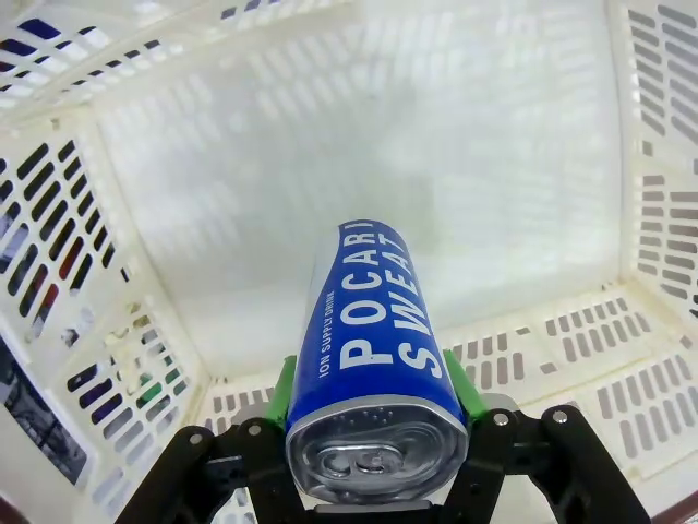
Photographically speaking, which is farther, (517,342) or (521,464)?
(517,342)

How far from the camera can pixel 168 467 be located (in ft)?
0.281

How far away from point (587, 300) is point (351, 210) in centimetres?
19.8

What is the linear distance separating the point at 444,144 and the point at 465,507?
0.676 ft

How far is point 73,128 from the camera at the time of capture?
0.193 metres

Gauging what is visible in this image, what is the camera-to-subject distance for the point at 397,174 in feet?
0.785

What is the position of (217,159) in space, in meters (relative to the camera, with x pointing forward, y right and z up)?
(0.231, -0.082, 0.067)

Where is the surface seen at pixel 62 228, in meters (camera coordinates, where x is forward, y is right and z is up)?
(0.176, -0.158, 0.022)

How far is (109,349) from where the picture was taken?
19.7 centimetres

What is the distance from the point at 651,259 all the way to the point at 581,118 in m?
0.115

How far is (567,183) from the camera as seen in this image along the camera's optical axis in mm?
243

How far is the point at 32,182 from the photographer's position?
0.505ft

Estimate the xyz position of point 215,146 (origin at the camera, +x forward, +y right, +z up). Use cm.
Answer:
(22.7, -8.3, 7.5)

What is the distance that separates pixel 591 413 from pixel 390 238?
0.155 m

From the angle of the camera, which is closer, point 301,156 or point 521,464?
point 521,464

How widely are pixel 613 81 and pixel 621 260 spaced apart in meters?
0.139

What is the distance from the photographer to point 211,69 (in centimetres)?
20.5

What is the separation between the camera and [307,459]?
10.0 centimetres

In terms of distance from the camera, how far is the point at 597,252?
266 mm

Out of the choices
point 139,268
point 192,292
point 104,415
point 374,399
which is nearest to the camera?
point 374,399

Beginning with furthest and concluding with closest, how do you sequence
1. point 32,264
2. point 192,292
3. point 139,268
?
point 192,292 → point 139,268 → point 32,264

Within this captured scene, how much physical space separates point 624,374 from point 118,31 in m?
0.315
